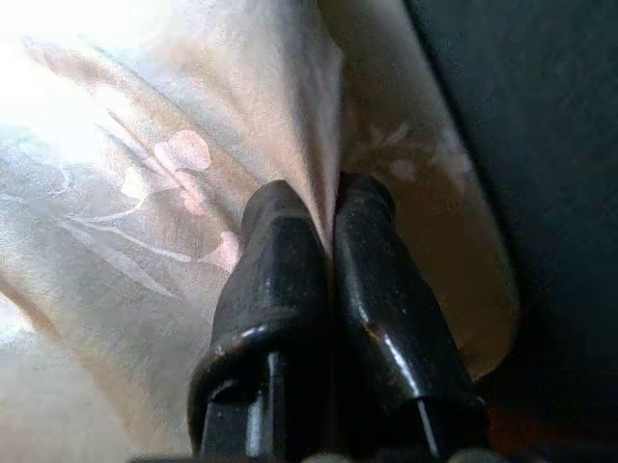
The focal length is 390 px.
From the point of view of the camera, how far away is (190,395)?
6.2 cm

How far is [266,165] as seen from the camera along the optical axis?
0.300 feet

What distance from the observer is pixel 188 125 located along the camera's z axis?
0.10 metres

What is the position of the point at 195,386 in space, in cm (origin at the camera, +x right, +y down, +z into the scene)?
(-1.8, 2.6, 6.2)

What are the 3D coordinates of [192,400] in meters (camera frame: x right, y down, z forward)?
(-0.019, 0.028, 0.062)

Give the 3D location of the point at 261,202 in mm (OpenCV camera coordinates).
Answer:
(-10, -5, 77)

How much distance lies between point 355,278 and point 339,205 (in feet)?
0.06

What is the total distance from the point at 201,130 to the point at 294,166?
0.123 ft

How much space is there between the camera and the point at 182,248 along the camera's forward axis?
0.314 feet

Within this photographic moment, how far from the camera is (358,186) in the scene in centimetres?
7.6

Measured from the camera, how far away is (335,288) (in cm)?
6.3

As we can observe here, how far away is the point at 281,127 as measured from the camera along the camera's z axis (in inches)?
3.33

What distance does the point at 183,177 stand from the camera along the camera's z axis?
10.3 centimetres

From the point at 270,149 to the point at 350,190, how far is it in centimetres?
2.3

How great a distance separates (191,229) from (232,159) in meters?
0.02

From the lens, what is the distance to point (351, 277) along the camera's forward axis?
61 millimetres

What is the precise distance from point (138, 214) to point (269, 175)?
0.122 ft
